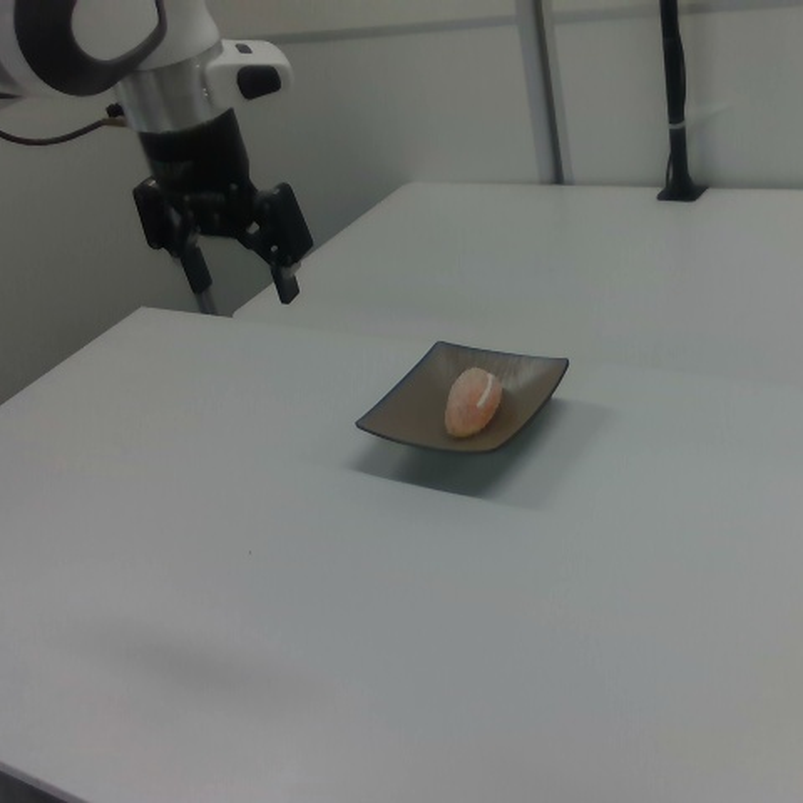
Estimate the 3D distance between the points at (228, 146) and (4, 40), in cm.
19.1
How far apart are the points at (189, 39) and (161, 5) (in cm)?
3.4
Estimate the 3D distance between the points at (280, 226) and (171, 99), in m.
0.126
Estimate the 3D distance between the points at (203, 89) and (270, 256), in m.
0.146
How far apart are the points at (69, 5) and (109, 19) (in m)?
0.029
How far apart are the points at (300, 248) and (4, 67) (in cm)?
25.9
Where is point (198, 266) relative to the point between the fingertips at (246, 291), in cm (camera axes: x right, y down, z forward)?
-4.3, -2.2, 0.3
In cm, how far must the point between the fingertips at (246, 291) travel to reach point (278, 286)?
5.0
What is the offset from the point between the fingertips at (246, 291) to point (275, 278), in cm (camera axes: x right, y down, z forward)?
3.3, -0.7, -4.1
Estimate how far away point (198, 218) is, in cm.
83.8
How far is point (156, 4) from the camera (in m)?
0.679
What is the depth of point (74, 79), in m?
0.649
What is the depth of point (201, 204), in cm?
83.0
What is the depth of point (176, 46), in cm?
72.3
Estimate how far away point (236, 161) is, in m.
0.798
